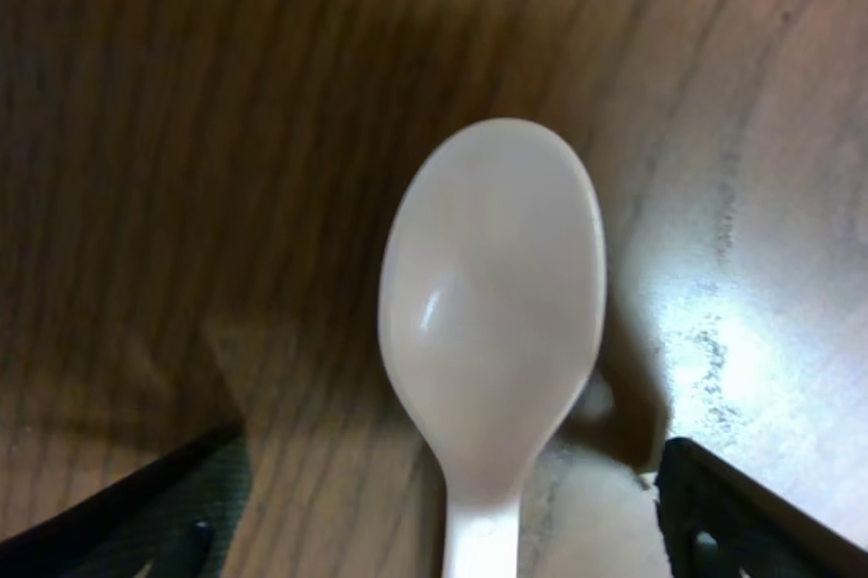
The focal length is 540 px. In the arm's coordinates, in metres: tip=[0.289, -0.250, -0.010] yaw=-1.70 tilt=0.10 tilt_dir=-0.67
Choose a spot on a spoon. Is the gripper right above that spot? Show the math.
Spoon: pixel (492, 274)
Where the gripper would land: (447, 475)
Gap right in the picture ≈ 0.006 m
Gap up in the picture ≈ 0.038 m
Picture right, in the arm's axes = (cos(yaw), sin(yaw)) = (cos(-1.70), sin(-1.70)) = (-0.129, -0.992)
Picture up, in the arm's axes = (-sin(yaw), cos(yaw)) = (0.992, -0.129)
Move = gap right × picture right + gap up × picture up = 0.006 × (-0.129, -0.992) + 0.038 × (0.992, -0.129) = (0.037, -0.011) m
Goal = tip + move = (0.289, -0.250) + (0.037, -0.011) = (0.326, -0.261) m
Length of the move = √(0.037² + (-0.011)²) = 0.039 m
Lined up (within 0.02 m)? 0.039 ≥ 0.02, so no
